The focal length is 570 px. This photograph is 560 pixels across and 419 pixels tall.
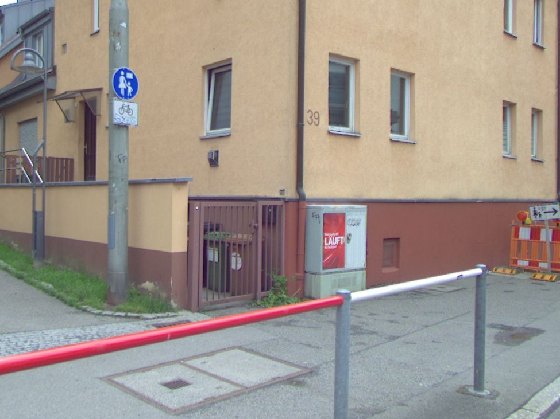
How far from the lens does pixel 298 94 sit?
29.0 feet

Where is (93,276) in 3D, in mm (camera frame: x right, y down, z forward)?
(-2849, 999, 8416)

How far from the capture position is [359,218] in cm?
938

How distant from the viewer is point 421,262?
1142 centimetres

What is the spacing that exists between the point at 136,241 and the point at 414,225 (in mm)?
5588

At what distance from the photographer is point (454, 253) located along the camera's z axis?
490 inches

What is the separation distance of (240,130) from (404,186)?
10.9ft

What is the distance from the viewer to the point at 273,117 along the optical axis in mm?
9037

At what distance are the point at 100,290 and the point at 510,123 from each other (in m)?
10.8

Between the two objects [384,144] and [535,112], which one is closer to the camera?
[384,144]

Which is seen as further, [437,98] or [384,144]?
[437,98]

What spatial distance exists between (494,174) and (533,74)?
3167 millimetres

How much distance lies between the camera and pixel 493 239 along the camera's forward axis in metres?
13.5

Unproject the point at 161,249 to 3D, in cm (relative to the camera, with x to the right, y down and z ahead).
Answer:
(-157, 52, 742)

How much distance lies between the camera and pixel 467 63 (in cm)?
1250

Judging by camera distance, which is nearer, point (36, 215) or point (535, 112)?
point (36, 215)

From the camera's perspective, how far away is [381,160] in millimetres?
10429

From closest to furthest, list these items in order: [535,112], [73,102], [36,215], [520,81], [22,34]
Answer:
1. [22,34]
2. [36,215]
3. [73,102]
4. [520,81]
5. [535,112]

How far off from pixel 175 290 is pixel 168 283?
0.56 feet

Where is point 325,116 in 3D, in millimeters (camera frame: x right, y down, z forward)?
(701, -1436, 9347)

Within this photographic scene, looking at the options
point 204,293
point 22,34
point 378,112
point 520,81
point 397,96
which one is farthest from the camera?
point 520,81

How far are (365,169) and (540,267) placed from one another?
19.4ft

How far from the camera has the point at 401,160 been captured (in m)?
10.9
